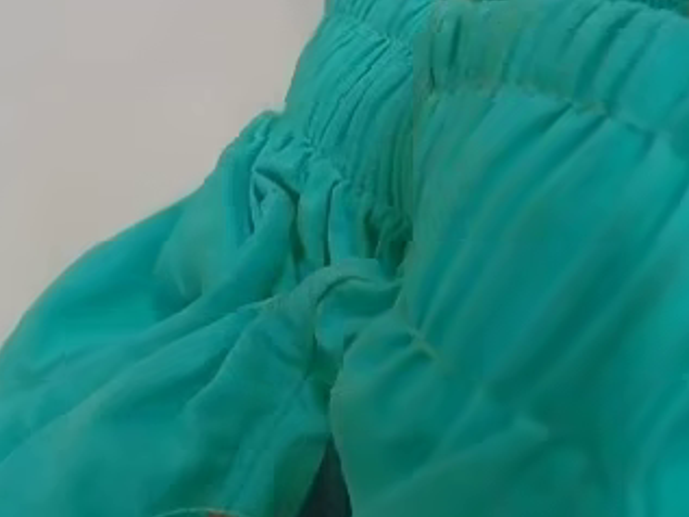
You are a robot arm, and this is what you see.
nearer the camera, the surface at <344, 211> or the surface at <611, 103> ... The surface at <611, 103>
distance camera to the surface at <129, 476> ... 9.5 cm
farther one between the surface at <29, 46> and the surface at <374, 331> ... The surface at <29, 46>
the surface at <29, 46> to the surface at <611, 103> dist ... 25.6 cm
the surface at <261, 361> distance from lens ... 9.8 cm
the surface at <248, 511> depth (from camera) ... 8.9 cm
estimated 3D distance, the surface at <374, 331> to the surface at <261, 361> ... 3.0 cm
